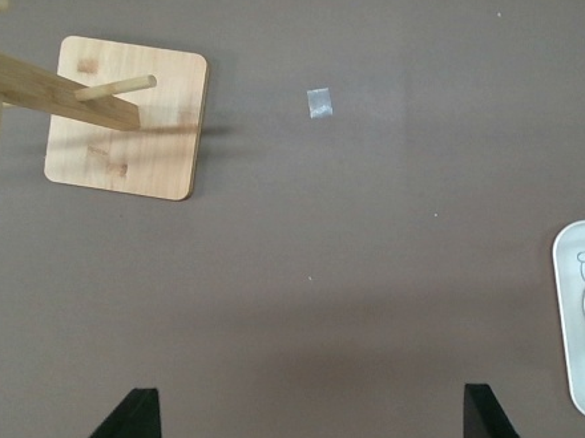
> how far apart the surface at (x=262, y=1) and the surface at (x=11, y=166)
Tell me briefly.
Somewhere around 33.4 cm.
> How far is the surface at (x=76, y=213) from where the picture was taken? Tell me briefly.
59.8 cm, roughly.
> Point to the tray, then give the depth in cm. Answer 'null' if you can't see it.
(x=583, y=392), 53.6 cm
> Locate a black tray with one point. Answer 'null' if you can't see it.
null
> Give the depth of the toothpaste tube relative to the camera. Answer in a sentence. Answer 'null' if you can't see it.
null
